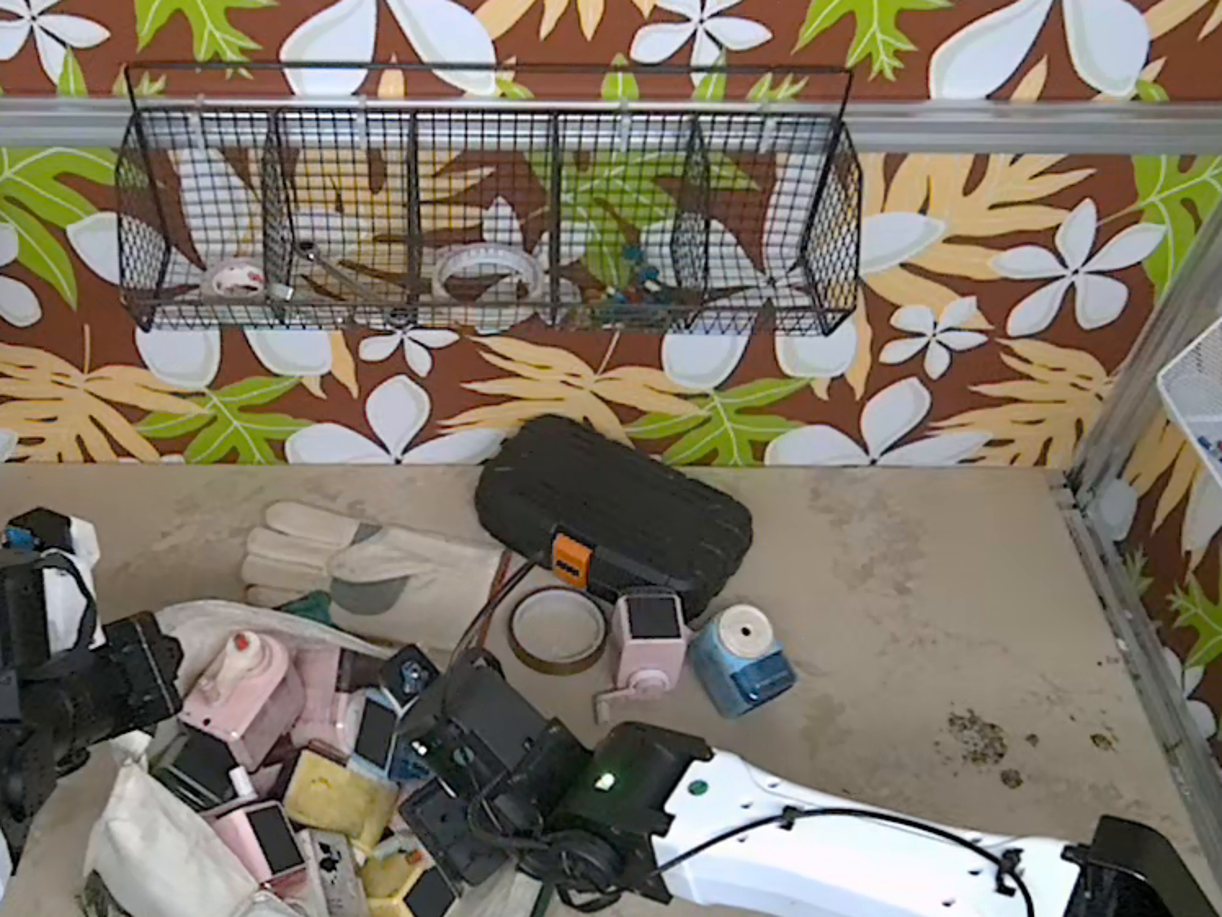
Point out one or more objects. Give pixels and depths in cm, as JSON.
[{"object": "blue pencil sharpener", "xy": [742, 664], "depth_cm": 100.7}, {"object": "brown tape roll", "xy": [556, 628], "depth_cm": 109.2}, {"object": "yellow pencil sharpener", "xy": [319, 788], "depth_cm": 87.6}, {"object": "black hard case", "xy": [675, 540], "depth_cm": 109.5}, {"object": "large pink pencil sharpener", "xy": [242, 692], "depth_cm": 84.5}]
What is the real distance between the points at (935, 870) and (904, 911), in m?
0.024
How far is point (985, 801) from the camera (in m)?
1.006
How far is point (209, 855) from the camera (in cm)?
74.2
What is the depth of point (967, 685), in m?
1.085
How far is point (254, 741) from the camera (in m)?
0.843
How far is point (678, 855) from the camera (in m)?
0.567
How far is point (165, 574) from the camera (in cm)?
116.3
